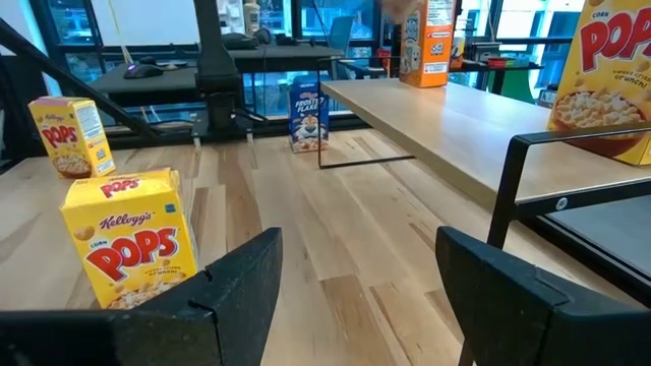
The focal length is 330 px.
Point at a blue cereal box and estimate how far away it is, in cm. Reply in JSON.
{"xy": [306, 126], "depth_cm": 63.6}
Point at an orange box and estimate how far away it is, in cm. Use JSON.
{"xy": [428, 28], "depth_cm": 42.8}
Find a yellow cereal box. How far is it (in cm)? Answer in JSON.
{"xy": [129, 230], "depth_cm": 23.8}
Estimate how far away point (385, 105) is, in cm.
36.8
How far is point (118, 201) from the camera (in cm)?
22.6
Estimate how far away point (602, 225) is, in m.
0.41
